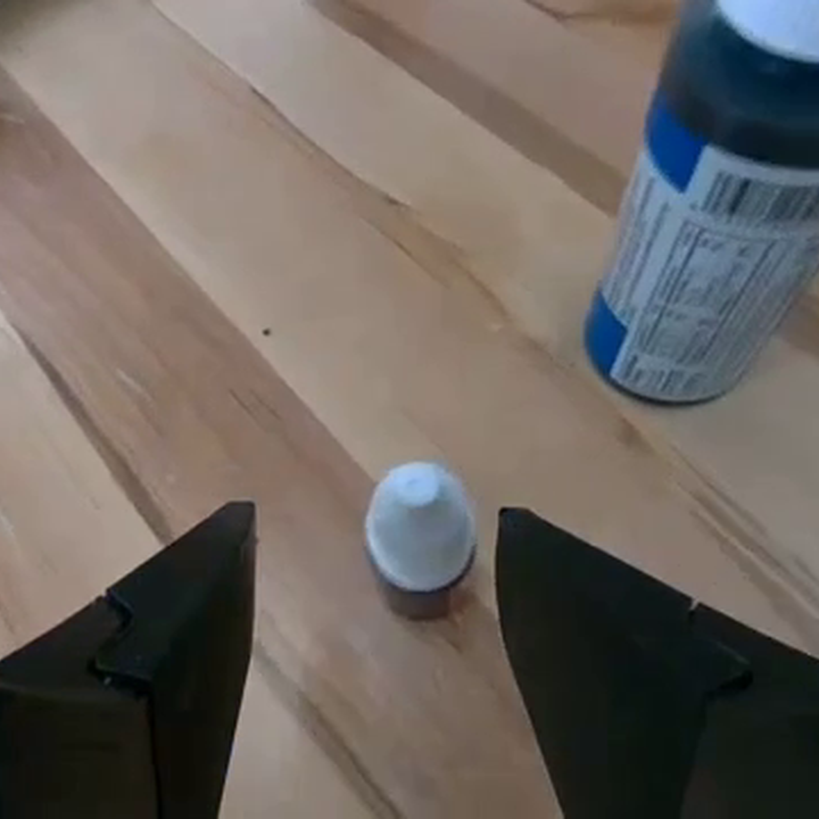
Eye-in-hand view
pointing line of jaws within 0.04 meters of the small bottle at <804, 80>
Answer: no
